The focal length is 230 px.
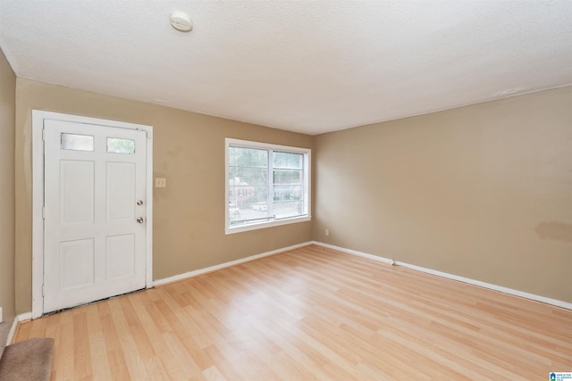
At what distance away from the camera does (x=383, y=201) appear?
405cm

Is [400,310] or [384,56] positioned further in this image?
[400,310]

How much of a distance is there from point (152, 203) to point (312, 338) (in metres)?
2.52

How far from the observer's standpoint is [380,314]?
2455 mm

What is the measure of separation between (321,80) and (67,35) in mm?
2038

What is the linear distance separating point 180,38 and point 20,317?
10.1 ft

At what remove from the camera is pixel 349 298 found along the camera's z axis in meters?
2.80

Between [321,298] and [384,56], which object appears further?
[321,298]

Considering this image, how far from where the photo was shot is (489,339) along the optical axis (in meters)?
2.05

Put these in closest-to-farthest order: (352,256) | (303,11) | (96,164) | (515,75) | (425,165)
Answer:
(303,11), (515,75), (96,164), (425,165), (352,256)

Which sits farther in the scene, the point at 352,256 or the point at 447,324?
the point at 352,256

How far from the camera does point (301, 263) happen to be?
157 inches

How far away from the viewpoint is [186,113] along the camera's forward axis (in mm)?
3352

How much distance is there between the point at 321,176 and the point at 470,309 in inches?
128

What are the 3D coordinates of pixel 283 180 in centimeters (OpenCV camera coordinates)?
(-5, -20, 477)

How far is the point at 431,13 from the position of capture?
142 centimetres

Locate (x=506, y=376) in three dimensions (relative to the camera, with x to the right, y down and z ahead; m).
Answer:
(1.58, 1.34, 1.66)

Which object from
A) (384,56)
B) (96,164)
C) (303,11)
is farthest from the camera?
(96,164)

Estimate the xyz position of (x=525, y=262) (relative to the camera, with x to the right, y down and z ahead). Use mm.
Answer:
(2906, 880, 2805)

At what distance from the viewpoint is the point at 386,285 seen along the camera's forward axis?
3.15m

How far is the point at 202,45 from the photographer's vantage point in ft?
5.74

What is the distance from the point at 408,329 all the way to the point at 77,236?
11.9 ft

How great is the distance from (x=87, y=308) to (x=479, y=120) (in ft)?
17.4
